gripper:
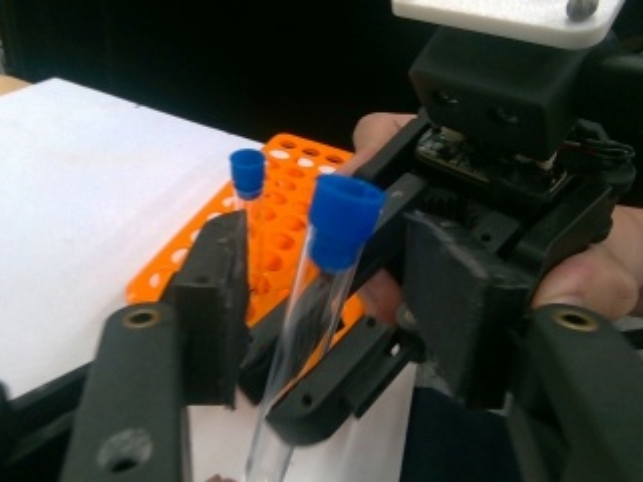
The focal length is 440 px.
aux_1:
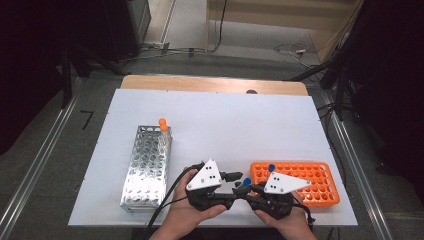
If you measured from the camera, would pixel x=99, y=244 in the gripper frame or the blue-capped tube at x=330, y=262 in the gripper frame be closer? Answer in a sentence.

Of pixel x=99, y=244 in the gripper frame and the blue-capped tube at x=330, y=262 in the gripper frame, the shallower in depth is the blue-capped tube at x=330, y=262 in the gripper frame.

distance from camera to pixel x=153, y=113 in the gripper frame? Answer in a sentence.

From where the picture was taken, pixel x=153, y=113 in the gripper frame is about 19.5 in away.

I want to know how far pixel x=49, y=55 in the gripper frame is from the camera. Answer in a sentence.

The distance between the lens and pixel x=49, y=55 in the gripper frame is 48.5 in.

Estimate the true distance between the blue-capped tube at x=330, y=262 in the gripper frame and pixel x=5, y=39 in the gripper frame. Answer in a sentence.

Pixel x=5, y=39 in the gripper frame lies at a distance from the blue-capped tube at x=330, y=262 in the gripper frame of about 60.0 in.

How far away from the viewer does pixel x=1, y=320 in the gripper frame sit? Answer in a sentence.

Pixel x=1, y=320 in the gripper frame lies at roughly 9.7 in from the camera.

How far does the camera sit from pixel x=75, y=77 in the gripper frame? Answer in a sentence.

Pixel x=75, y=77 in the gripper frame appears at a camera distance of 51.1 in.

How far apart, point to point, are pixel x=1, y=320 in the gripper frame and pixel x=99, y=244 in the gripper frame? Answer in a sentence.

From pixel x=1, y=320 in the gripper frame to pixel x=99, y=244 in the gripper frame it is 3.4 in.

